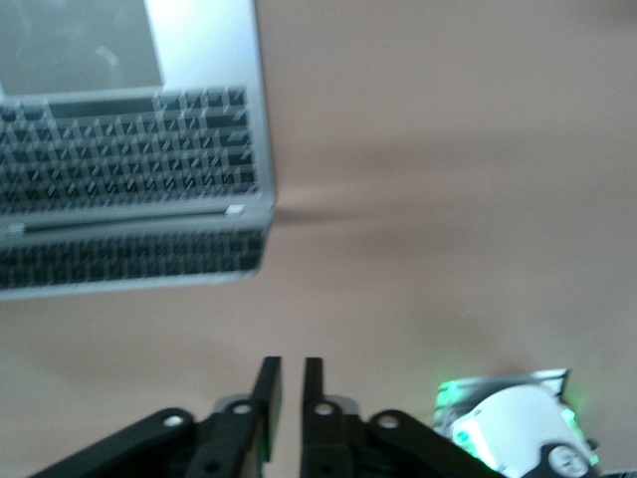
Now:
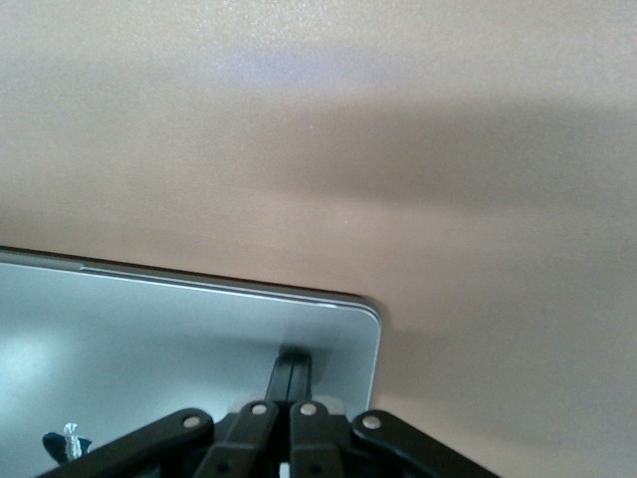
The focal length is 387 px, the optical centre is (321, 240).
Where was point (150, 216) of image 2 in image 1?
out of view
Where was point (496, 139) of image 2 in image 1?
out of view
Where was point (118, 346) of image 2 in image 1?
[115, 25]
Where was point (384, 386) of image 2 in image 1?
[261, 28]
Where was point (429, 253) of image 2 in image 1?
out of view
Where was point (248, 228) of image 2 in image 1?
out of view
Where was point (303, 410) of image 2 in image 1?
on the gripper
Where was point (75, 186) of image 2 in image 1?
out of view
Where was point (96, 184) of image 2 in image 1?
out of view
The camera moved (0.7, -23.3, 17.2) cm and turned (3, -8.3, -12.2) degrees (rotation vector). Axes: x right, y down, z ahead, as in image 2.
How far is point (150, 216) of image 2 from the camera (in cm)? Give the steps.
In image 1: out of view, so can't triangulate
Depth by eye ≈ 15.3 cm
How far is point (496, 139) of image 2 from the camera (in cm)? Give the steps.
In image 1: out of view, so can't triangulate
Depth by eye ≈ 12.7 cm
